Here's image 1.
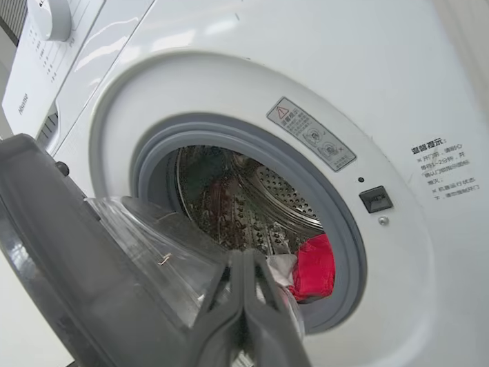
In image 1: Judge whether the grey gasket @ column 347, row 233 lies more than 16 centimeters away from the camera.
yep
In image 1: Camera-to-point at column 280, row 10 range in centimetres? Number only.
22.8
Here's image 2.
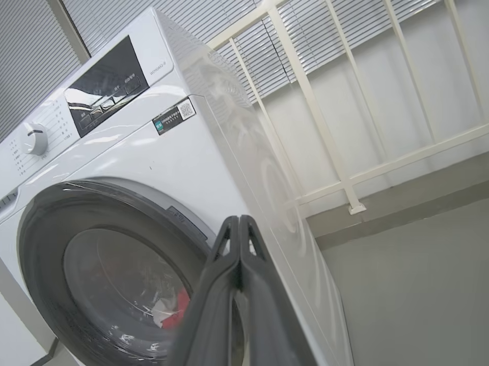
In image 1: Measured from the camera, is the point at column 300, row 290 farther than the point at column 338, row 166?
yep
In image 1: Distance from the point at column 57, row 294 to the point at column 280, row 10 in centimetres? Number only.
21.0
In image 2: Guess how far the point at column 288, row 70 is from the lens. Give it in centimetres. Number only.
100.0
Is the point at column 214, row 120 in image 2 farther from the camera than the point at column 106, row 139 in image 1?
nope
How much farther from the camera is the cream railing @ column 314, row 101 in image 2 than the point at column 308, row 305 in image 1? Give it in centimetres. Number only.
57.6
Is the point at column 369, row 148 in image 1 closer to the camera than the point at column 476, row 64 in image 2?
yep
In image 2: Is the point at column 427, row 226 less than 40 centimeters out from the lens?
nope
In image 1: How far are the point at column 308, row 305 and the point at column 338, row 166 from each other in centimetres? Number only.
24.0
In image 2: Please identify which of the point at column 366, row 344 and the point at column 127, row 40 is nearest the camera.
point at column 127, row 40
